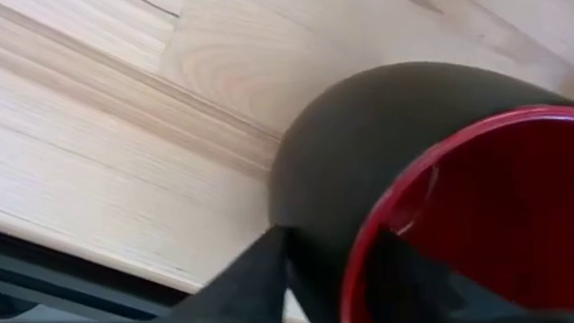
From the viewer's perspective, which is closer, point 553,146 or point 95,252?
point 553,146

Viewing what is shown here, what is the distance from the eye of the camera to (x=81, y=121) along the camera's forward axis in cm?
16.4

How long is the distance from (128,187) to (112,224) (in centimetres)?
2.1

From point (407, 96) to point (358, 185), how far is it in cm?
2.8

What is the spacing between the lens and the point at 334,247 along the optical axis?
84 mm

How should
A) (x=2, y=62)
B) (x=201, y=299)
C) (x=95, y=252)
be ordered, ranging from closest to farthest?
(x=201, y=299), (x=2, y=62), (x=95, y=252)

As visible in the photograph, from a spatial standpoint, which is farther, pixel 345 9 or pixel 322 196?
pixel 345 9

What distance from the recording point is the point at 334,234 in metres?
0.09

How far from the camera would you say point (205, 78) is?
16.8cm

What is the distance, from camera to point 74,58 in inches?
6.21

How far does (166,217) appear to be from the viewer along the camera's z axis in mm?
181

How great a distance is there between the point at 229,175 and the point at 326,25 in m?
0.08

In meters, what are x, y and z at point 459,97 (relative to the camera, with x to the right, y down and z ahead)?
(0.039, -0.015, 0.087)

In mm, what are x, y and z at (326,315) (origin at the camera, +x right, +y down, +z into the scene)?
(9, 36, 87)

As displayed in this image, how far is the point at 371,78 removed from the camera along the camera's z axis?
11.7cm

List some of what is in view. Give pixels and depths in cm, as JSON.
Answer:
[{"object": "red-lined dark mug", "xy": [440, 188], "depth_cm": 16.4}]

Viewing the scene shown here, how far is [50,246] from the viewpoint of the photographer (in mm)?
176
